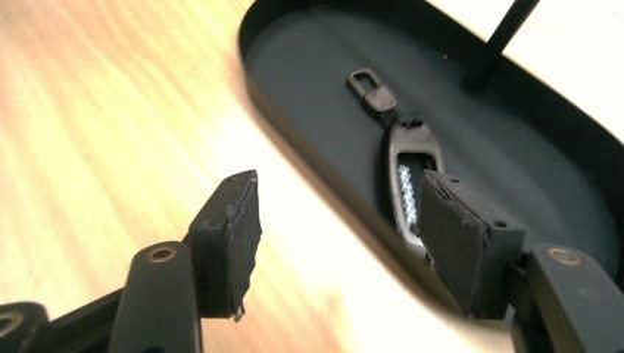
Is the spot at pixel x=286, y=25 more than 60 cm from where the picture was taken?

No.

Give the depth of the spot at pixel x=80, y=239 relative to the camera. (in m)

0.182 m.

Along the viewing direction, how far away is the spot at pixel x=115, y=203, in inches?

7.6 in.

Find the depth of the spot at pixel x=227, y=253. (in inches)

2.8 in.

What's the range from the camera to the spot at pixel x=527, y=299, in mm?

64 mm.

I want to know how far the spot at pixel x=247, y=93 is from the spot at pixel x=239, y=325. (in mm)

154 mm.

